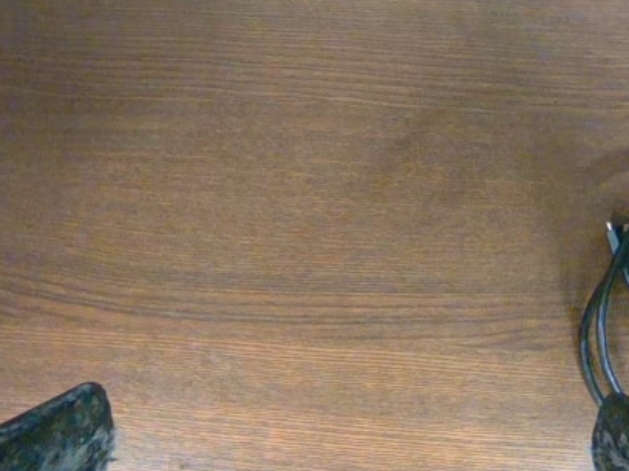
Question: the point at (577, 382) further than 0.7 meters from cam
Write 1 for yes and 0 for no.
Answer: 0

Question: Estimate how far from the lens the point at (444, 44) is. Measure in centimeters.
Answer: 37.6 centimeters

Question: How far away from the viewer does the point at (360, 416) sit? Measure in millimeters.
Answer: 332 millimeters

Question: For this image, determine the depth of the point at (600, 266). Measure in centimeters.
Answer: 32.8 centimeters

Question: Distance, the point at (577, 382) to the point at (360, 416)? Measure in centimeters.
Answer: 14.6 centimeters

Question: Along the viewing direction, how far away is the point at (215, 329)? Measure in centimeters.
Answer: 35.8 centimeters

